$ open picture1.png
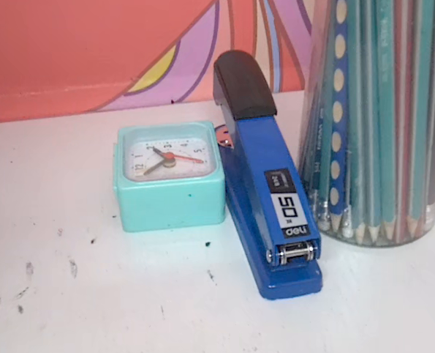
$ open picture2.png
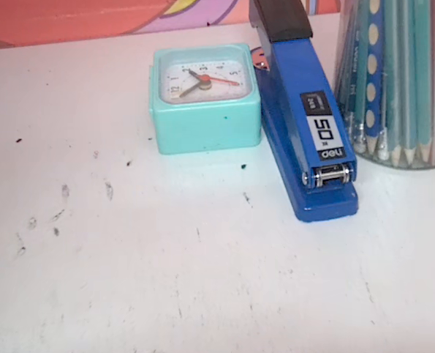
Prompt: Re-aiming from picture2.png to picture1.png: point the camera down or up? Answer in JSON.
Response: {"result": "up"}

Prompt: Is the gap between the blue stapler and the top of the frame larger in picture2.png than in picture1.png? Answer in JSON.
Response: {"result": "no"}

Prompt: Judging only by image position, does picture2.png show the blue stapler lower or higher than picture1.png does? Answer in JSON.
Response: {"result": "higher"}

